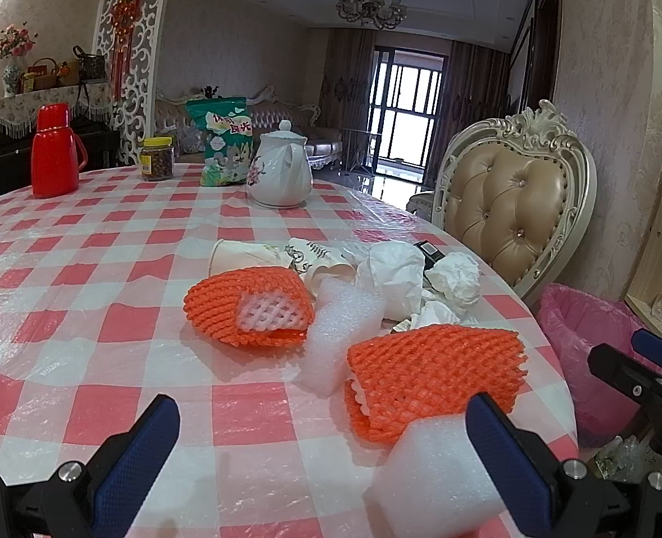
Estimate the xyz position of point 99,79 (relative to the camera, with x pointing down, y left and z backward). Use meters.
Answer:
(-1.589, 1.833, -2.021)

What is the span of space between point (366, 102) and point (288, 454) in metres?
5.979

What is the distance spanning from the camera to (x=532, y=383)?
0.930 feet

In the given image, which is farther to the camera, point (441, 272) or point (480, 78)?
point (480, 78)

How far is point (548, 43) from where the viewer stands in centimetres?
164.1

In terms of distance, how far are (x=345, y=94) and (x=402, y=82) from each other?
0.994 m

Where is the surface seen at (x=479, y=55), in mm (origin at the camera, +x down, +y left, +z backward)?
(-3267, -2222, -4161)

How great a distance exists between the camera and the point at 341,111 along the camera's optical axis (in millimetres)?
5591

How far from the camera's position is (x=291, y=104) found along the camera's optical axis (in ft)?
17.447

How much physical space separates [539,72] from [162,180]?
2.463 m

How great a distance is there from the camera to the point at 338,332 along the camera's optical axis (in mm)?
239

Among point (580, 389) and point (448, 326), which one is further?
point (580, 389)

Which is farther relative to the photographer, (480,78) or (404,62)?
(404,62)

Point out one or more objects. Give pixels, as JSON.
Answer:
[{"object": "orange foam-net sleeve", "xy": [432, 375]}]

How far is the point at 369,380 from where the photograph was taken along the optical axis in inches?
8.01

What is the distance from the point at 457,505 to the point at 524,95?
114.13 inches

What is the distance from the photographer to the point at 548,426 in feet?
0.763

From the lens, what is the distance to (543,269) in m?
0.654
